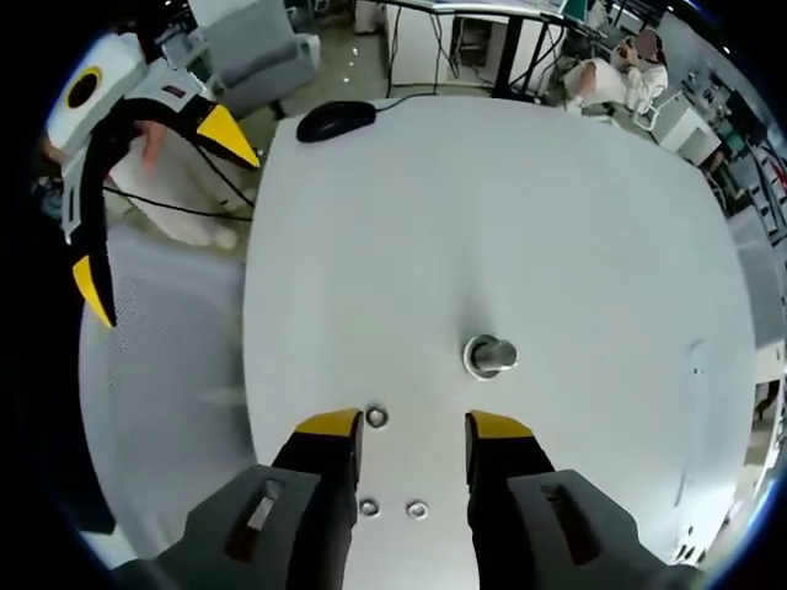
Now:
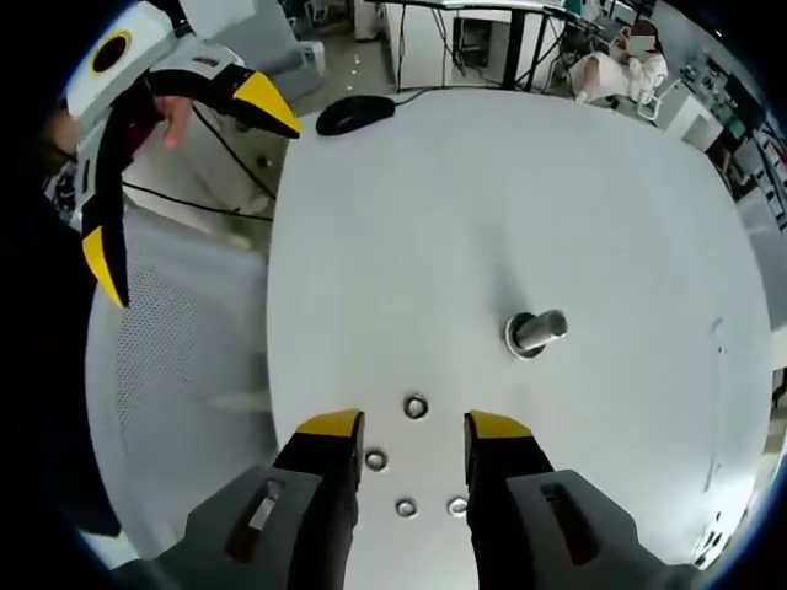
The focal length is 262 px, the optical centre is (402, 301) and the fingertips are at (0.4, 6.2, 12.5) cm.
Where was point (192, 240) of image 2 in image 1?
[172, 251]
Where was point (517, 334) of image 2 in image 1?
[475, 356]
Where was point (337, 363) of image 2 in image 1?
[308, 370]
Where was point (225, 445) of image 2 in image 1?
[209, 440]
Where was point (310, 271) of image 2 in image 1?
[283, 281]
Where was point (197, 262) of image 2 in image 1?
[176, 271]
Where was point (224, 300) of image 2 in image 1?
[203, 306]
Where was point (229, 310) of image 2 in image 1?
[208, 315]
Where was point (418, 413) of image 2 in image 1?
[379, 423]
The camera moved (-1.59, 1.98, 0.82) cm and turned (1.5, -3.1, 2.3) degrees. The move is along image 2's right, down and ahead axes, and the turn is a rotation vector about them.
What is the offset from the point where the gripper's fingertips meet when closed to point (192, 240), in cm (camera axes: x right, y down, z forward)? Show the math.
In image 1: (172, 251)
Lens distortion: too large to triangulate
Depth: about 17.0 cm
Right of the camera: about -18.4 cm
Down from the camera: about -5.3 cm
Offset = (right, down, depth) - fingertips = (-18.4, -5.3, 17.0) - (0.4, 6.2, 12.5) = (-18.8, -11.5, 4.5) cm
Between the fingers? no
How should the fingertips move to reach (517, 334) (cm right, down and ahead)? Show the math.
In image 1: (475, 356)
Lens distortion: small
With the camera's turn undone = (475, 356) rotated by (-1.5, 3.1, -2.3) degrees = (493, 361)
Parallax in y = 361 - 334 = 27 px
Pixels from centre = 361 - 301 = 60 px
Depth = (focal length * move down - pixels from centre * move ahead) / parallax = (262 * 1.98 - 60 * 0.82) / 27 = (518.76 - 49.2) / 27 = 469.56 / 27 = 17.4 cm
Right of the camera: about 8.2 cm
Down from the camera: about 2.4 cm
Offset = (right, down, depth) - fingertips = (8.2, 2.4, 17.4) - (0.4, 6.2, 12.5) = (7.8, -3.8, 4.9) cm
Between the fingers? no
